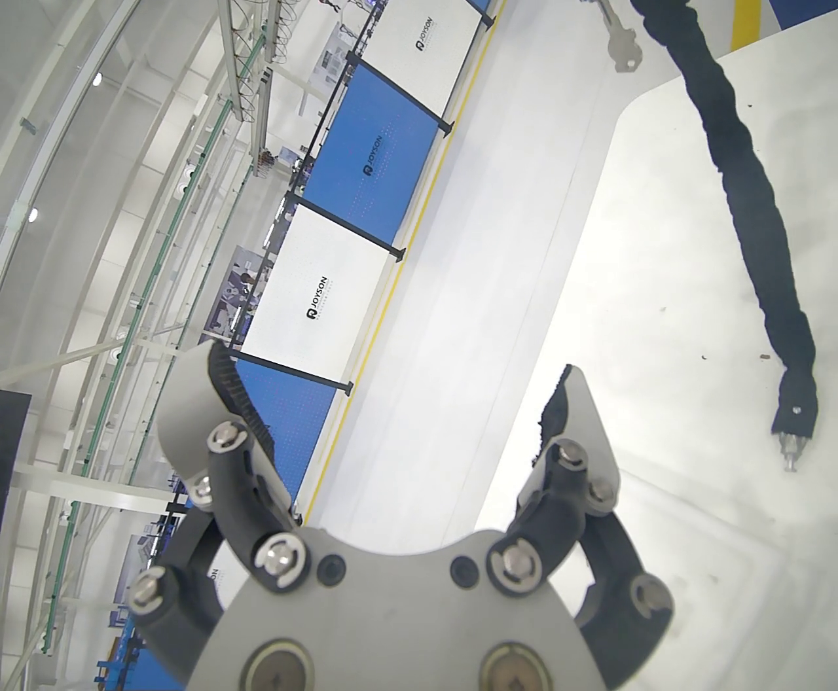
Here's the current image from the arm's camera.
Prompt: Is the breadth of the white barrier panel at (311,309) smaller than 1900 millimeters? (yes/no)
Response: Yes

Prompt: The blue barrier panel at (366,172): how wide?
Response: 948 millimeters or so.

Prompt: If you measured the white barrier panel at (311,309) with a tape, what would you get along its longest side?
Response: It's 1372 millimeters long.

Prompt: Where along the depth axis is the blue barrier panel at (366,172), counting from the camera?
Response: That's 2923 millimeters.

